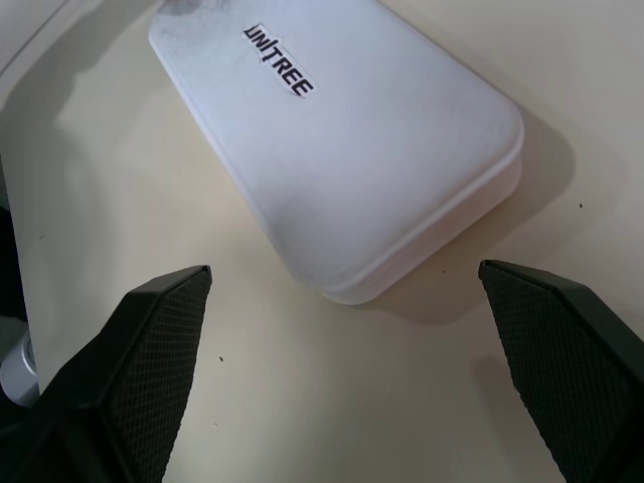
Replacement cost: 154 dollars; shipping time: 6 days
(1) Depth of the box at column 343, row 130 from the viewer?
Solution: 12.6 centimetres.
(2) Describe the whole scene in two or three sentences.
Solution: A white rectangular case with rounded corners and a UNITREE label lies on a pale, off-white surface. Two dark gripper fingers with textured inner faces reach in from the lower left and lower right. A dark area with part of a grey, rounded object shows at the left edge.
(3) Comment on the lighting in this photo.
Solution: The lighting is soft and somewhat dim, with shadows falling on the pale surface.
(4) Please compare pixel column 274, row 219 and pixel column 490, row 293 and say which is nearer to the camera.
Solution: Pixel column 490, row 293.
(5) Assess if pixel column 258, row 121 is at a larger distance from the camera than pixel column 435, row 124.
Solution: Yes.
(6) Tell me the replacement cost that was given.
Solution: The replacement cost is 154 dollars.
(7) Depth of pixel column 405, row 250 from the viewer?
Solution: 11.2 centimetres.
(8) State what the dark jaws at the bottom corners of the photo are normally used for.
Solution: Gripping and holding objects
